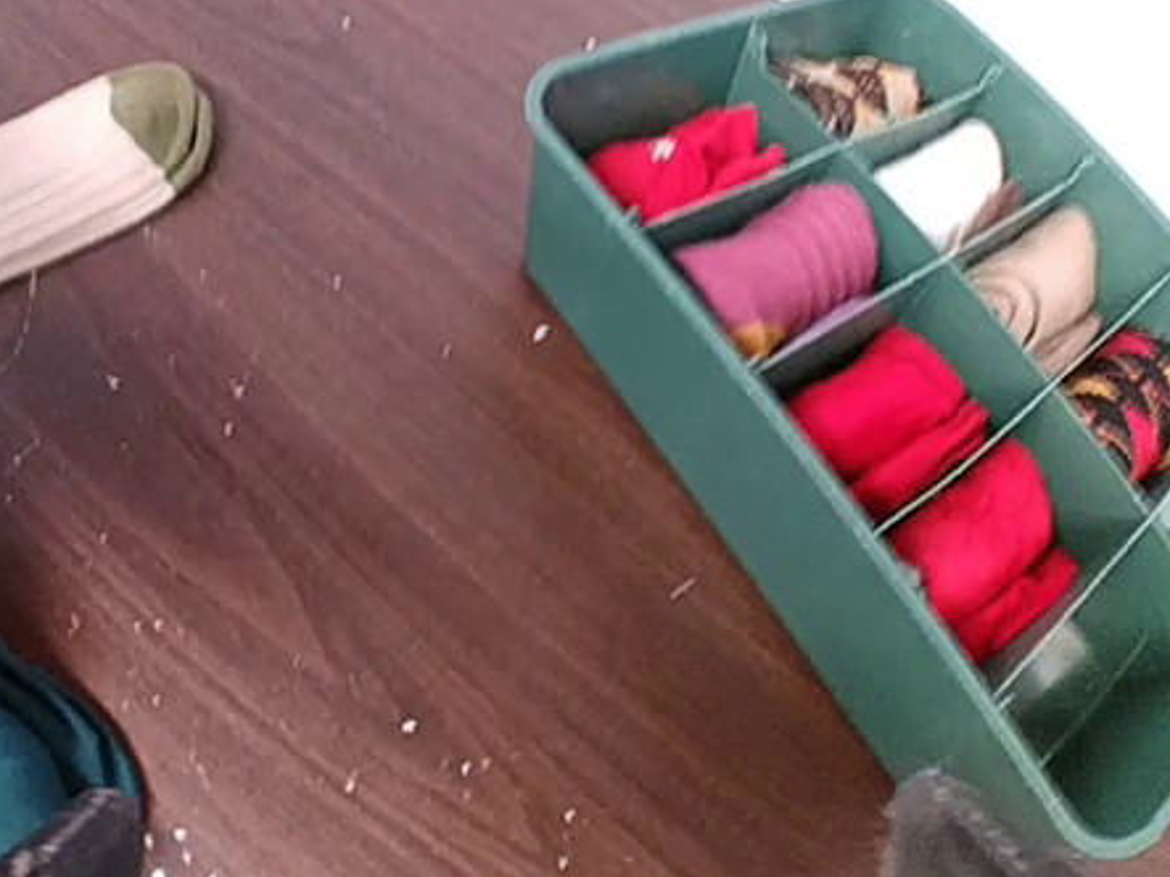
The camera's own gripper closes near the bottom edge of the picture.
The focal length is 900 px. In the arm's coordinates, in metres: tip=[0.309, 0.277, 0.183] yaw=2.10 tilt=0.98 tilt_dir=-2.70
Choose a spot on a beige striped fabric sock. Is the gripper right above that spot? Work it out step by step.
Beige striped fabric sock: pixel (3, 202)
Where the gripper would land: (449, 868)
Offset right in the picture ≈ -0.190 m
Offset up in the picture ≈ 0.232 m
Picture right, in the arm's axes = (cos(yaw), sin(yaw)) = (cos(2.10), sin(2.10)) = (-0.505, 0.863)
Picture up, in the arm's axes = (-sin(yaw), cos(yaw)) = (-0.863, -0.505)
Move = offset right × picture right + offset up × picture up = -0.190 × (-0.505, 0.863) + 0.232 × (-0.863, -0.505) = (-0.104, -0.281) m
Target = tip + move = (0.309, 0.277) + (-0.104, -0.281) = (0.205, -0.004) m
Distance to move = √((-0.104)² + (-0.281)²) = 0.300 m
Lined up (within 0.02 m)? 0.300 ≥ 0.02, so no
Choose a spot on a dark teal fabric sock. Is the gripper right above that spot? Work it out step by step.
Dark teal fabric sock: pixel (51, 746)
Where the gripper would land: (449, 868)
Offset right in the picture ≈ -0.118 m
Offset up in the picture ≈ 0.025 m
Picture right, in the arm's axes = (cos(yaw), sin(yaw)) = (cos(2.10), sin(2.10)) = (-0.505, 0.863)
Picture up, in the arm's axes = (-sin(yaw), cos(yaw)) = (-0.863, -0.505)
Move = offset right × picture right + offset up × picture up = -0.118 × (-0.505, 0.863) + 0.025 × (-0.863, -0.505) = (0.038, -0.114) m
Target = tip + move = (0.309, 0.277) + (0.038, -0.114) = (0.347, 0.163) m
Distance to move = √(0.038² + (-0.114)²) = 0.120 m
Lined up (within 0.02 m)? 0.120 ≥ 0.02, so no
